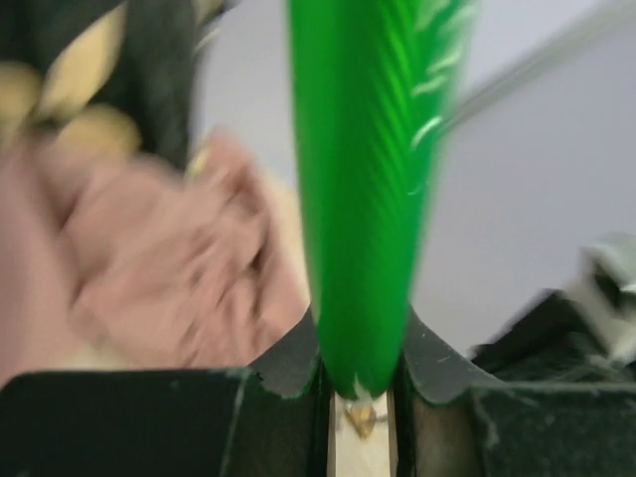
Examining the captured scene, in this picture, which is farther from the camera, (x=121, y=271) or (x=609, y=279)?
(x=121, y=271)

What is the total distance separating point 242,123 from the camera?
81.5 centimetres

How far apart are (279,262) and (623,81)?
0.809m

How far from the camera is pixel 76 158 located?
345 mm

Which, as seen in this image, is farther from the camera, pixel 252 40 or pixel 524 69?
pixel 524 69

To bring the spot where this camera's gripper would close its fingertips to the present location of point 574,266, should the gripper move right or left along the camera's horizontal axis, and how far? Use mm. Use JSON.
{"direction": "right", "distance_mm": 490}

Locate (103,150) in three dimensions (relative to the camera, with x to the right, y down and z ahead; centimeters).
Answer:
(-17.3, -7.2, 36.8)

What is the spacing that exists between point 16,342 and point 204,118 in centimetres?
54.7

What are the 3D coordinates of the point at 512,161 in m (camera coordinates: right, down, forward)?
(0.430, -0.170, 0.907)

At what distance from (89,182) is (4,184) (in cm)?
5.1

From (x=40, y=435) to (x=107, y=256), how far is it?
366 millimetres

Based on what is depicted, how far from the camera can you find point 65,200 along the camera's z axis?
351 millimetres

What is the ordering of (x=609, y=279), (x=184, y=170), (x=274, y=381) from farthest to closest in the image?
(x=184, y=170)
(x=609, y=279)
(x=274, y=381)

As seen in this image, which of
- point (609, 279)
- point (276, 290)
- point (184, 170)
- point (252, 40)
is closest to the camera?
point (609, 279)

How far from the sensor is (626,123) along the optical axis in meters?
0.802

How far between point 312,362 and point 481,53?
0.949m

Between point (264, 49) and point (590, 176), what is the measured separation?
67.3 cm

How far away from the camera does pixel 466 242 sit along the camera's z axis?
3.016 feet

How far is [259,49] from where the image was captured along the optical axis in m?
0.694

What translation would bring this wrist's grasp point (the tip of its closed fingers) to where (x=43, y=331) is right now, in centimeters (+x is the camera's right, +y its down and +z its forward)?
(-20.5, 4.5, 16.8)

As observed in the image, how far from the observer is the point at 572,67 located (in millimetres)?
884

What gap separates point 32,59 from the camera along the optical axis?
1.021ft

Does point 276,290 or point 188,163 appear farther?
point 276,290

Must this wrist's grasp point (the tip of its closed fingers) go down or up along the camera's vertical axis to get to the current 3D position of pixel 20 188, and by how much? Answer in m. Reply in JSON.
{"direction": "up", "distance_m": 0.055}

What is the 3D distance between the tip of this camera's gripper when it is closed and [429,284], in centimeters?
83.1

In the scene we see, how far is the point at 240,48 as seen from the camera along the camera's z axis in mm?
684

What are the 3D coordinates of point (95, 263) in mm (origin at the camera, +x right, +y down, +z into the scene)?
(-179, 21, 368)
